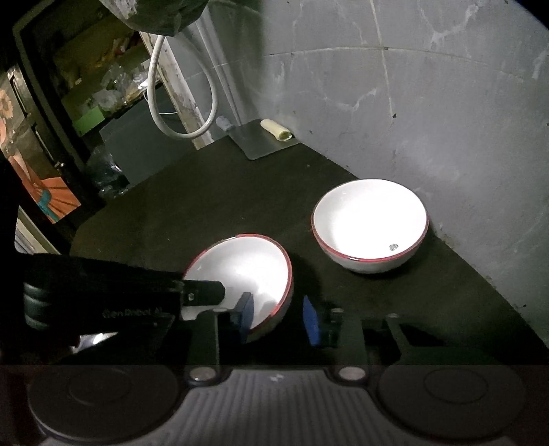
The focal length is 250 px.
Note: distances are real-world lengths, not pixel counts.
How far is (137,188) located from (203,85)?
36.7cm

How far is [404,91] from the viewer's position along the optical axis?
142mm

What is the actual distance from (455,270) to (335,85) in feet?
0.649

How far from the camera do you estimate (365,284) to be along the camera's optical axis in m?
0.180

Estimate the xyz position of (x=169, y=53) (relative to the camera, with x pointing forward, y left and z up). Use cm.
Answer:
(51.4, 29.9, 50.5)

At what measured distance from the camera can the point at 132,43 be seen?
3.871 ft

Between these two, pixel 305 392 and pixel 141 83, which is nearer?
pixel 305 392

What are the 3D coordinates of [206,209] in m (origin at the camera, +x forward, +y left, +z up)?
(0.313, 0.092, 0.036)

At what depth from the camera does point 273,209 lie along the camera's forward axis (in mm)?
272

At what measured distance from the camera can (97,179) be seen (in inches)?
53.60

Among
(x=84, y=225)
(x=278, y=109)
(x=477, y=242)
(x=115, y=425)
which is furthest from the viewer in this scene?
(x=84, y=225)

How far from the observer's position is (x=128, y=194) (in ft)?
1.490

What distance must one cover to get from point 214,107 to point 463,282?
25.61 inches

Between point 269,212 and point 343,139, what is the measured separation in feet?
0.374

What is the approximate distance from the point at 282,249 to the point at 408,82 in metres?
0.148

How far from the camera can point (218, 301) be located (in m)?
0.182

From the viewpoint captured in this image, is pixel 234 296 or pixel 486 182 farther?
pixel 234 296

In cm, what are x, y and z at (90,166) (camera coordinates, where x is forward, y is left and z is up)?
(135.2, 129.8, 49.1)

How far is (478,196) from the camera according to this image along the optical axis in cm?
12.8

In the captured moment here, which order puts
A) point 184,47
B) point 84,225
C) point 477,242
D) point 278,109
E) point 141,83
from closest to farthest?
point 477,242
point 278,109
point 84,225
point 184,47
point 141,83

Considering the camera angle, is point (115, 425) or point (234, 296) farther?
point (234, 296)

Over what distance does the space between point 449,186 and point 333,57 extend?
150mm

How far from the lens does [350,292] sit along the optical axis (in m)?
0.180
